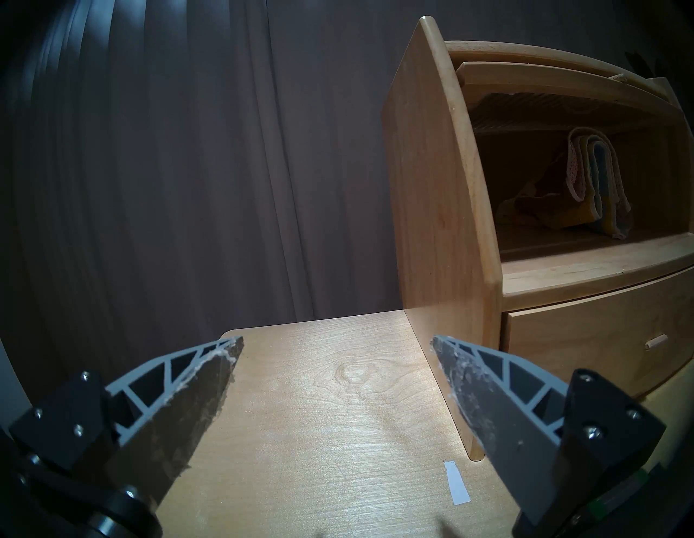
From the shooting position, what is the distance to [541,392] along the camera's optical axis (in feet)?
0.202

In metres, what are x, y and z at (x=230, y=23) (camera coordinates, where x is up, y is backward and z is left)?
(0.980, -0.866, 0.454)

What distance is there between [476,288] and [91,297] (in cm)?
172.3

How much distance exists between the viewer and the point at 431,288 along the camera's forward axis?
29.8 cm

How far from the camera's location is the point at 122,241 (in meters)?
1.086

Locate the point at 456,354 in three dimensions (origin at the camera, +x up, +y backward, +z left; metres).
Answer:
(-0.030, -0.088, -0.039)

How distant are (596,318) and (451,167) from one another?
0.552ft

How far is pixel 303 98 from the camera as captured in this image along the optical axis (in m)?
0.949

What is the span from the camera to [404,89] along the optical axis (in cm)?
28.5

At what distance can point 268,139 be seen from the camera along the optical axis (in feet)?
3.202

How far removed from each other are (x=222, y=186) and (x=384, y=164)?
2.119 feet

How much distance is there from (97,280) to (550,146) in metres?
1.767

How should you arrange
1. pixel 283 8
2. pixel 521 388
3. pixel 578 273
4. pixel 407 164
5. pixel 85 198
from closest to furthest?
pixel 521 388, pixel 578 273, pixel 407 164, pixel 283 8, pixel 85 198

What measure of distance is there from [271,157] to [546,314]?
102.9cm

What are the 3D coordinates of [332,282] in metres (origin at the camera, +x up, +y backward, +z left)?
(-0.062, -1.102, 0.044)

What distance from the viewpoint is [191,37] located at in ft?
2.884

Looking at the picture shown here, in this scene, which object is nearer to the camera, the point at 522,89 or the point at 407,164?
the point at 522,89

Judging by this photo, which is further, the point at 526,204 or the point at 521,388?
the point at 526,204

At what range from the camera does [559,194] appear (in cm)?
29.7

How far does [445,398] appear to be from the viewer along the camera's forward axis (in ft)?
0.986

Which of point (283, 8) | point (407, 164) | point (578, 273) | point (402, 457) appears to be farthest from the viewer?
point (283, 8)

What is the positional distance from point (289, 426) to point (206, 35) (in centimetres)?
137.0
